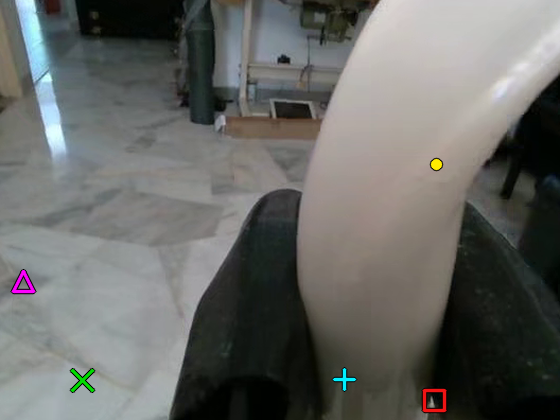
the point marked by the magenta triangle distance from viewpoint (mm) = 1207
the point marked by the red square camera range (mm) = 70
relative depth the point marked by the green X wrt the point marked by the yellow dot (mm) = 879
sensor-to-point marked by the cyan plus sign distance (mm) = 66
